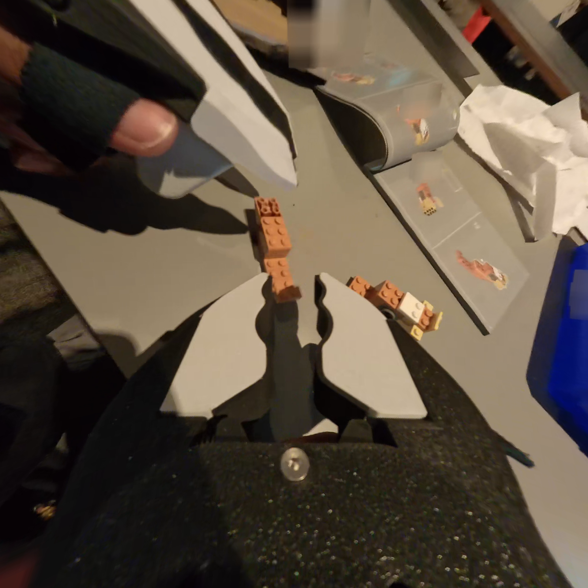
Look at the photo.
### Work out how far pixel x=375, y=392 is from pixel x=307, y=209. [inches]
Around 6.4 inches, point to point.

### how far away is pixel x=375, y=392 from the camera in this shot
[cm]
I'd say 6.8 centimetres.

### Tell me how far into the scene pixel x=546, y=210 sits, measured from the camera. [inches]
12.0 inches or so.

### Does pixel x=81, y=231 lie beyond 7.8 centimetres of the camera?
Yes.

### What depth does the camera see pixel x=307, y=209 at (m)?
It's roughly 0.199 metres from the lens.

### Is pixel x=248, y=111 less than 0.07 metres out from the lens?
No.

